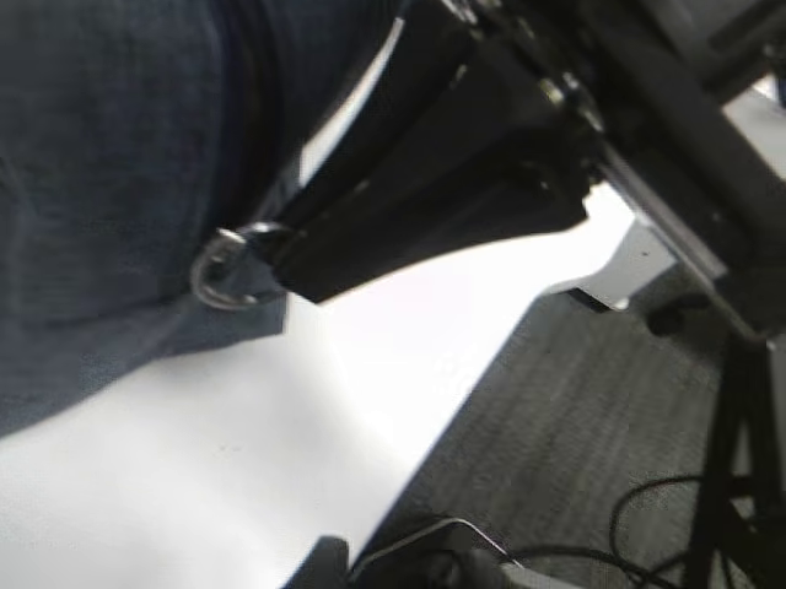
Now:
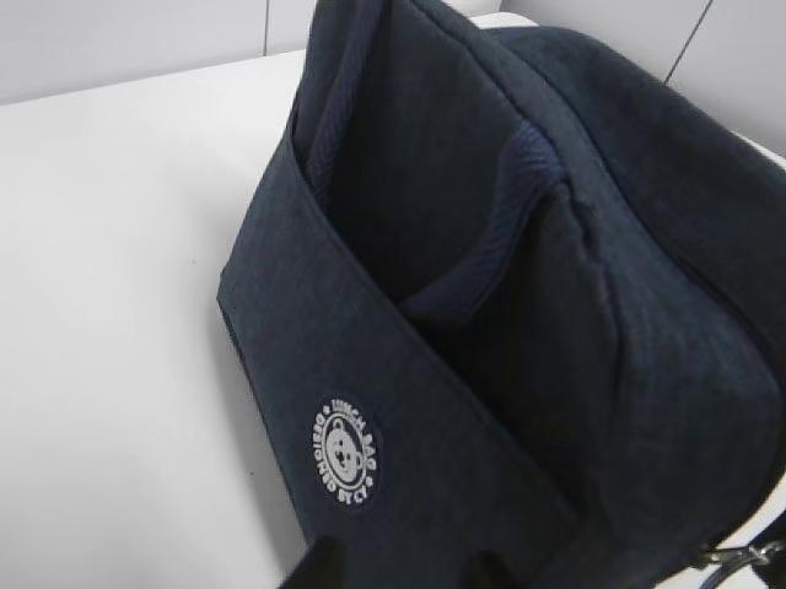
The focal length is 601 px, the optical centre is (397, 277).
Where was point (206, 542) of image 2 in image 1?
out of view
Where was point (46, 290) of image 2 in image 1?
out of view
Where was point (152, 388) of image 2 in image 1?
out of view
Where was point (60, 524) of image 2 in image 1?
out of view
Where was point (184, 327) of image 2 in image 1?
out of view
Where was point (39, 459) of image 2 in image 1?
out of view
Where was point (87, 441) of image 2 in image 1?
out of view
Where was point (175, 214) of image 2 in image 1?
out of view
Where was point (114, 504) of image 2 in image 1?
out of view
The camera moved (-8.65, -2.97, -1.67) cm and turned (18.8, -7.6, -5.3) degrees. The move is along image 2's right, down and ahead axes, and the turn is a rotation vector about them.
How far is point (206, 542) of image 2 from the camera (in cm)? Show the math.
Match in image 1: out of view, so can't triangulate
Depth ≈ 21.9 cm
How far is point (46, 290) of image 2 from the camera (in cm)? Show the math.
Match in image 1: out of view, so can't triangulate
Depth ≈ 26.2 cm
